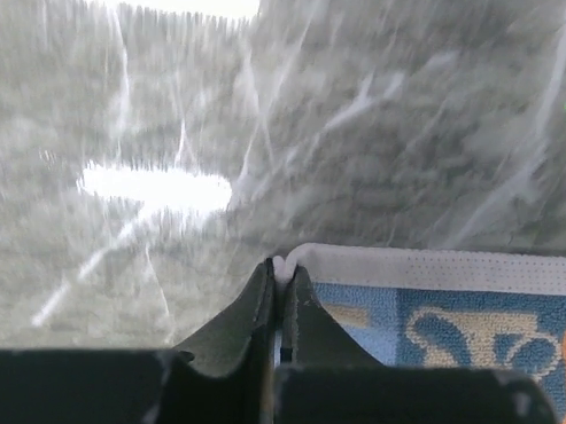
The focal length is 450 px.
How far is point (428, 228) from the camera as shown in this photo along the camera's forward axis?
144mm

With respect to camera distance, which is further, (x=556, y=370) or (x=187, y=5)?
(x=556, y=370)

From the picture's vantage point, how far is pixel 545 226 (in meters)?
0.142

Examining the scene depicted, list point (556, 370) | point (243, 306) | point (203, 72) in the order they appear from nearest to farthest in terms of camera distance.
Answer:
point (243, 306)
point (203, 72)
point (556, 370)

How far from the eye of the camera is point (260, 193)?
0.142 meters

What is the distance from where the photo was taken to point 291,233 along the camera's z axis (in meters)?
0.147

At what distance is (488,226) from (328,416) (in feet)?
0.425

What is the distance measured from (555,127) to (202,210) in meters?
0.110

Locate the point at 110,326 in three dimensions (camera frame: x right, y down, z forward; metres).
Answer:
(-0.063, 0.042, 0.166)

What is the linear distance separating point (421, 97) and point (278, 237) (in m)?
0.062

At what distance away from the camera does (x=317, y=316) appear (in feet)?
0.320

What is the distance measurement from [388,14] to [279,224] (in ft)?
0.228

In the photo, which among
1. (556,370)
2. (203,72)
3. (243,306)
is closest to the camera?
(243,306)

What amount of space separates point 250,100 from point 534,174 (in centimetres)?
9.0

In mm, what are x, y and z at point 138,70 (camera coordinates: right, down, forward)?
(-41, -40, 129)

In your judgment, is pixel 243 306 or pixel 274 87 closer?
pixel 243 306

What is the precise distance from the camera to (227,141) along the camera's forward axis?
0.136 meters

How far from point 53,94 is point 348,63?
0.086 m

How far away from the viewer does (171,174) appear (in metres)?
0.141

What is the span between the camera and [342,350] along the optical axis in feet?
0.261

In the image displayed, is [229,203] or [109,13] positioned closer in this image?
[109,13]

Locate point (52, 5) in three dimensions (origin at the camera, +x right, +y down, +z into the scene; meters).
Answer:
(-0.062, -0.056, 0.124)

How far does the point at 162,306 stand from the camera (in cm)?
16.1
